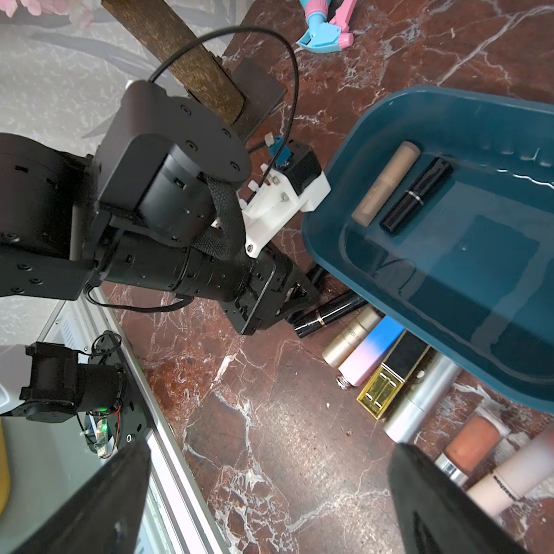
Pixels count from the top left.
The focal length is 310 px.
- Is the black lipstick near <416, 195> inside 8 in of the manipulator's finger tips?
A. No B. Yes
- A
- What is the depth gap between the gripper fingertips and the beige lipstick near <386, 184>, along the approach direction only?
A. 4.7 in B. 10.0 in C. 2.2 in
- B
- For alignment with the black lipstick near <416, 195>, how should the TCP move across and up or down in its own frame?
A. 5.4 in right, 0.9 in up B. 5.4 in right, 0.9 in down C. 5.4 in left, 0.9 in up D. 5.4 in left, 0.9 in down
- A
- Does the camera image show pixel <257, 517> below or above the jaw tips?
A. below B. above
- A
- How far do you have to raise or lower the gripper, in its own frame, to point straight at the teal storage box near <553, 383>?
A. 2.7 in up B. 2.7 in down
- B
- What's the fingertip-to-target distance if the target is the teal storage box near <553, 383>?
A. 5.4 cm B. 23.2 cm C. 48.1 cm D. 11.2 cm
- B
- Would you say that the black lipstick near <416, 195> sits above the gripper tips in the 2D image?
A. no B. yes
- B
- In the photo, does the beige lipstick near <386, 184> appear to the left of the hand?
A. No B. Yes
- A
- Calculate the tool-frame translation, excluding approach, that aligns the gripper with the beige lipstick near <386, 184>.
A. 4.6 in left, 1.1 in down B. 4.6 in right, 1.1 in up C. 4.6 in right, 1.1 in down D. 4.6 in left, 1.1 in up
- B
